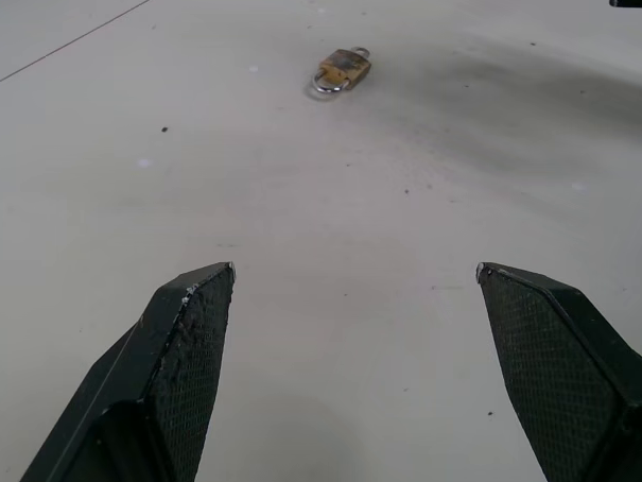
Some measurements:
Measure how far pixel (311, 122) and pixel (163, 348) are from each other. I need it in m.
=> 0.182 meters
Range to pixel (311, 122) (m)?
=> 0.225 meters
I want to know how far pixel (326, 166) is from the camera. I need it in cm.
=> 20.8 centimeters
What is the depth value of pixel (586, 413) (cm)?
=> 6.3 centimeters
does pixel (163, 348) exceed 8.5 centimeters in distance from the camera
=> No
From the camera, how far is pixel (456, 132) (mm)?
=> 230 millimeters
